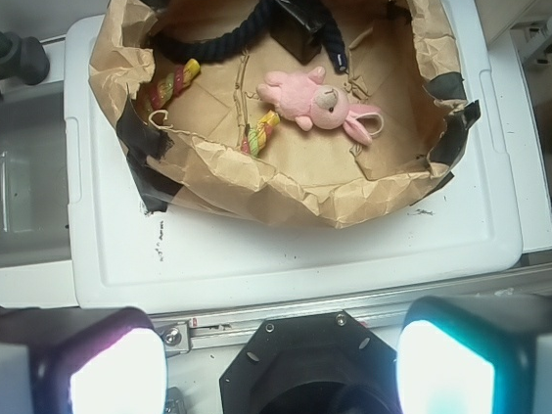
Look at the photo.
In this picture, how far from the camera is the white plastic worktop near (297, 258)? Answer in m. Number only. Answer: 0.287
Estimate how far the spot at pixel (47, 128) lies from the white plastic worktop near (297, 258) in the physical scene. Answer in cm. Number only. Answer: 27.9
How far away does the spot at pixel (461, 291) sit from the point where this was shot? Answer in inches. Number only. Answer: 11.1
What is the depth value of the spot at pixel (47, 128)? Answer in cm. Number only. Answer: 30.9
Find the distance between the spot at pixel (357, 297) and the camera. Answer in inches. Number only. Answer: 11.1
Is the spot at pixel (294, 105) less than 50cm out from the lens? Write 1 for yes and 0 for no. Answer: 1
